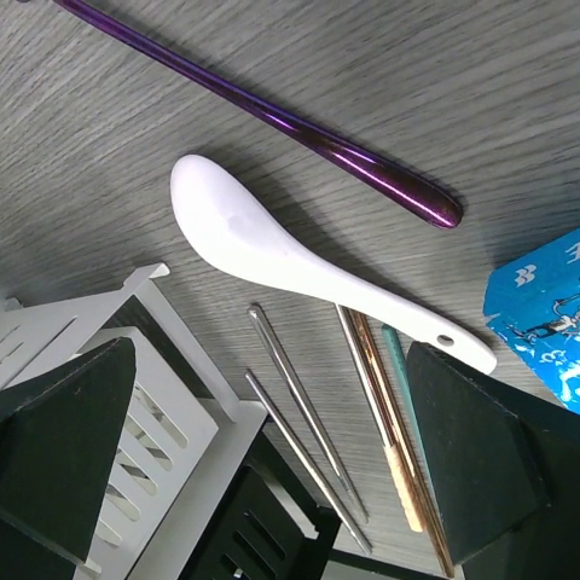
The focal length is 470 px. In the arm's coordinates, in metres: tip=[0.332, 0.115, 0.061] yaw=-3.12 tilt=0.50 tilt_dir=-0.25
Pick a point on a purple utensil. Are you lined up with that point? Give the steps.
Purple utensil: at (418, 196)
Where the gripper would land: (312, 284)
Gap right in the picture: about 0.028 m
Gap up in the picture: about 0.039 m
Picture right, in the arm's axes = (cos(yaw), sin(yaw)) = (cos(-3.12), sin(-3.12)) = (-1.000, -0.022)
Picture up, in the arm's axes = (-sin(yaw), cos(yaw)) = (0.022, -1.000)
Move = gap right * picture right + gap up * picture up = 0.028 * (-1.000, -0.022) + 0.039 * (0.022, -1.000) = (-0.027, -0.040) m
Goal = tip + move = (0.332, 0.115) + (-0.027, -0.040) = (0.305, 0.075) m
Length of the move = sqrt((-0.027)^2 + (-0.040)^2) = 0.048 m
Lined up (within 0.02 m)? 0.048 >= 0.02, so no
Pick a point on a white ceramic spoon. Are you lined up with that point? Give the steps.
White ceramic spoon: at (225, 224)
Where the gripper would land: (312, 284)
Gap right in the picture: about -0.032 m
Gap up in the picture: about 0.019 m
Picture right, in the arm's axes = (cos(yaw), sin(yaw)) = (cos(-3.12), sin(-3.12)) = (-1.000, -0.022)
Picture up, in the arm's axes = (-sin(yaw), cos(yaw)) = (0.022, -1.000)
Move = gap right * picture right + gap up * picture up = -0.032 * (-1.000, -0.022) + 0.019 * (0.022, -1.000) = (0.032, -0.018) m
Goal = tip + move = (0.332, 0.115) + (0.032, -0.018) = (0.364, 0.097) m
Length of the move = sqrt(0.032^2 + (-0.018)^2) = 0.037 m
Lined up (within 0.02 m)? 0.037 >= 0.02, so no
